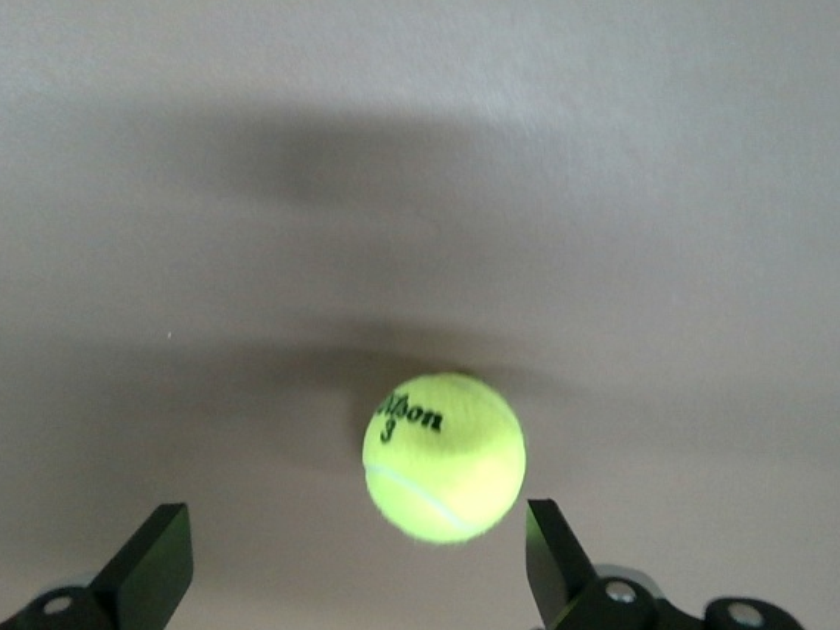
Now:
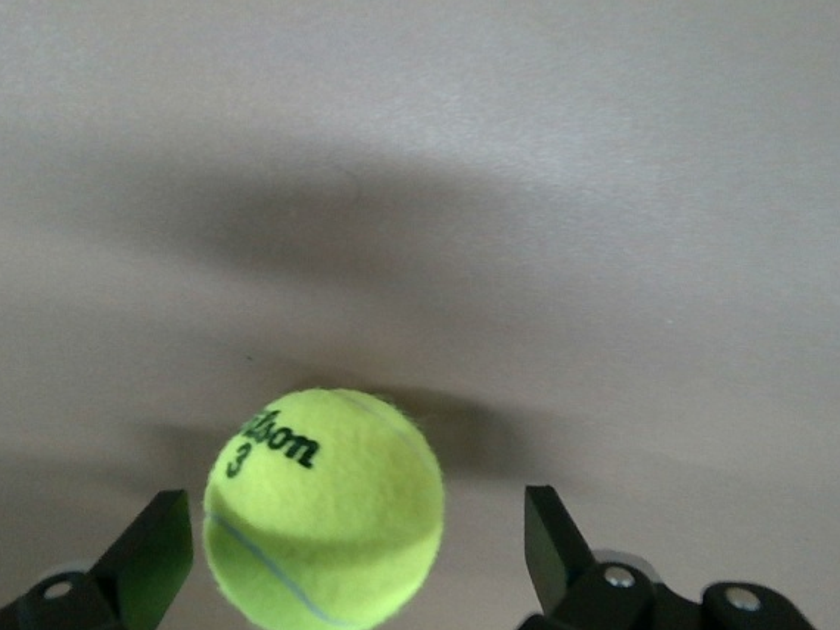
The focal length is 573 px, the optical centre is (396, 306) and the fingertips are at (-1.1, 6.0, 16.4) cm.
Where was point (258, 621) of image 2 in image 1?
[415, 532]
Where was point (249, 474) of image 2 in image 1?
[398, 440]
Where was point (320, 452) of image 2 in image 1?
[444, 421]
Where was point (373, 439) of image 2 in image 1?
[477, 408]
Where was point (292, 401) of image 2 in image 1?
[416, 386]
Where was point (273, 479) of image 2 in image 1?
[415, 441]
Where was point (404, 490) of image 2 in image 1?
[502, 441]
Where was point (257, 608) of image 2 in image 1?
[412, 524]
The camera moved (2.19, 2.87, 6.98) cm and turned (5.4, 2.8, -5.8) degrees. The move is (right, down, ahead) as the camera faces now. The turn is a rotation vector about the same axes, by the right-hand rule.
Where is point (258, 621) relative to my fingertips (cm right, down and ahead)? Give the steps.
Same point in image 1: (415, 532)
Lens distortion: small
With the camera's turn undone = (415, 532) rotated by (-5.4, -2.8, 5.8) degrees = (360, 596)
Parallax in x = 360 - 258 = 102 px
Pixels from centre = 360 - 396 = -36 px
Depth = (focal length * move right - pixels from centre * move ahead) / parallax = (573 * 2.19 - (-36) * 6.98) / 102 = (1254.87 - (-251.28)) / 102 = 1506.15 / 102 = 14.8 cm
Right of the camera = (x - centre x) * depth / focal length = (258 - 396) * 14.8 / 573 = -3.6 cm
Down from the camera = (y - centre y) * depth / focal length = (621 - 306) * 14.8 / 573 = 8.1 cm
Offset = (right, down, depth) - fingertips = (-3.6, 8.1, 14.8) - (-1.1, 6.0, 16.4) = (-2.5, 2.1, -1.6) cm
Between the fingers? no
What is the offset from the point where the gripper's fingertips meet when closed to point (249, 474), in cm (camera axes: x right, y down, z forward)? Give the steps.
Same point in image 1: (398, 440)
Lens distortion: small
With the camera's turn undone = (398, 440) rotated by (-5.4, -2.8, 5.8) degrees = (353, 497)
Parallax in x = 353 - 249 = 104 px
Pixels from centre = 353 - 396 = -43 px
Depth = (focal length * move right - pixels from centre * move ahead) / parallax = (573 * 2.19 - (-43) * 6.98) / 104 = (1254.87 - (-300.14)) / 104 = 1555.01 / 104 = 15.0 cm
Right of the camera = (x - centre x) * depth / focal length = (249 - 396) * 15.0 / 573 = -3.8 cm
Down from the camera = (y - centre y) * depth / focal length = (474 - 306) * 15.0 / 573 = 4.4 cm
Offset = (right, down, depth) - fingertips = (-3.8, 4.4, 15.0) - (-1.1, 6.0, 16.4) = (-2.7, -1.6, -1.4) cm
Between the fingers? maybe
